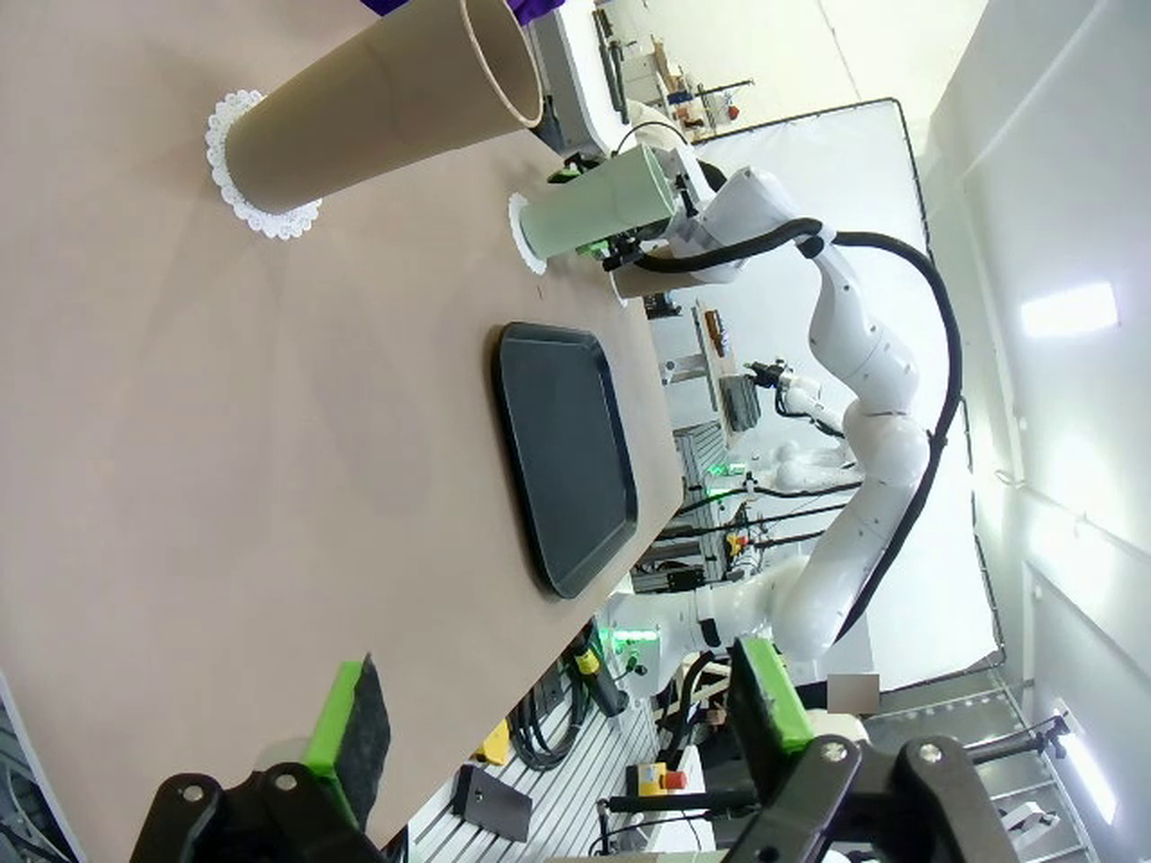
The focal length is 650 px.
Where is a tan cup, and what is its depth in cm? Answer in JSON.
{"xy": [437, 80], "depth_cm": 24.6}
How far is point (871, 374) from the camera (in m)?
0.814
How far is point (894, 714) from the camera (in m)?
2.911
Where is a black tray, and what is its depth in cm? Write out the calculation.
Pixel: (549, 369)
Opposite edges: (540, 326), (595, 574)
Apparent size = √((595 - 540)² + (574 - 326)²) = 254 px
Physical size ≈ 26.7 cm
Distance = focal length × physical size / apparent size = 650 × 26.7 / 254 = 68.3 cm
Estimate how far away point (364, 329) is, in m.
0.397
